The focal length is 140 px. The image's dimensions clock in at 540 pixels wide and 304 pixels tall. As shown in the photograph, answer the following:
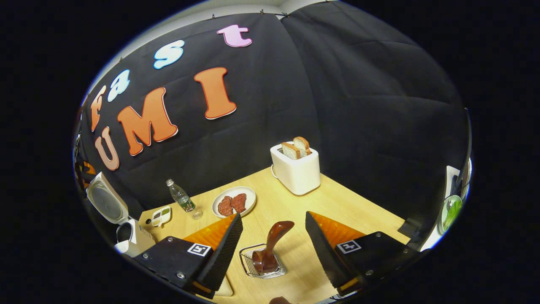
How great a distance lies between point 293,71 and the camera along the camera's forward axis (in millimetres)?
609

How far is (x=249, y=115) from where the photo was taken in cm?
63.0

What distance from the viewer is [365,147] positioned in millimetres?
523

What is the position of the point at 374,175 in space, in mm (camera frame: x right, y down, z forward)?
(514, 118, 515)

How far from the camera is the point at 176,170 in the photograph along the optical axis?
57.3 centimetres

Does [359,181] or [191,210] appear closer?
[191,210]

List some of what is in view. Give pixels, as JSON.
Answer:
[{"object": "wire chopstick holder", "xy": [276, 275]}, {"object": "wooden spoon", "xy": [271, 244]}, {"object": "water bottle", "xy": [180, 196]}]

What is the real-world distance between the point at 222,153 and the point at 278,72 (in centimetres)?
56.6

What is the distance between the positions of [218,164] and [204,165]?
7.4 cm

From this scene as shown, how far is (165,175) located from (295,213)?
674 millimetres

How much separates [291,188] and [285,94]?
21.05 inches

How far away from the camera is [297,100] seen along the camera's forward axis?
0.681 metres

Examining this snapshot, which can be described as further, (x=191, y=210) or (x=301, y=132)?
(x=301, y=132)

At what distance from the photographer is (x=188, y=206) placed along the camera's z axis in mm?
418

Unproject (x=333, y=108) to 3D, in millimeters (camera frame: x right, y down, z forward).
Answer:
(318, -269, 604)

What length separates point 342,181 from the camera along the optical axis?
0.739m

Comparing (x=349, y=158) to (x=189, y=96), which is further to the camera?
(x=349, y=158)

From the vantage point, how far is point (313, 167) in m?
0.424
